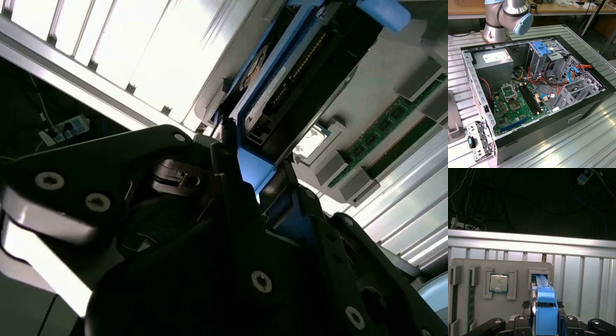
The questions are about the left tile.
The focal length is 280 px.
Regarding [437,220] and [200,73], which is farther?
[437,220]

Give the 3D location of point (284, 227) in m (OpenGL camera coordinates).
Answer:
(0.025, -0.025, -0.113)

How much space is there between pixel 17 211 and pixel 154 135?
50mm

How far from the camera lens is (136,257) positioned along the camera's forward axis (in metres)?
0.065

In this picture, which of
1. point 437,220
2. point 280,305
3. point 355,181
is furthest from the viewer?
point 437,220

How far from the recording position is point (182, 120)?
0.285 m

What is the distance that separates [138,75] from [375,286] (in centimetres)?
25.0

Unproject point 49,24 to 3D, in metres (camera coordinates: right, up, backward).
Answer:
(-0.154, 0.126, -0.242)

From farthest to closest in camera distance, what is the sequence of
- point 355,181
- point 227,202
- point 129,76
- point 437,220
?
point 437,220 → point 355,181 → point 129,76 → point 227,202

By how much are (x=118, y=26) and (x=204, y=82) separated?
0.291 feet

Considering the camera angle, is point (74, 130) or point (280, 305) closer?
point (280, 305)

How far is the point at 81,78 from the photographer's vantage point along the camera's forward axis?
266mm

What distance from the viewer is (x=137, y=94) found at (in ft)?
0.893

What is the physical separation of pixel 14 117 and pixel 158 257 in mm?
1432

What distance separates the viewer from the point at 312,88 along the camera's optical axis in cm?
11.9

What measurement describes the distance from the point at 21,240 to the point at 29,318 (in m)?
1.622

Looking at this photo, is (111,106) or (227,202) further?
(111,106)

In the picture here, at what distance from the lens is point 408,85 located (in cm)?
24.3

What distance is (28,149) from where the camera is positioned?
4.100 ft

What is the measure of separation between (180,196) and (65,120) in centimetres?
127.3

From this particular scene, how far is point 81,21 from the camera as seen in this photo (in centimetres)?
24.0

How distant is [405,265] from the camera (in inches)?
14.94

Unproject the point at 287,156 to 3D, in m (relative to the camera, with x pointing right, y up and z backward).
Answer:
(0.032, 0.005, -0.136)
